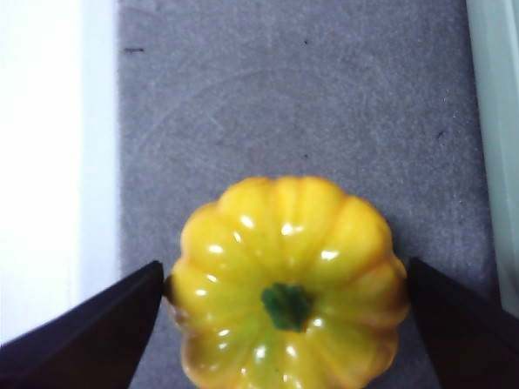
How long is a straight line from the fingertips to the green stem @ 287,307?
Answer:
0.025 meters.
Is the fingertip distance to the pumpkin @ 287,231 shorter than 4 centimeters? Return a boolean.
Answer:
True
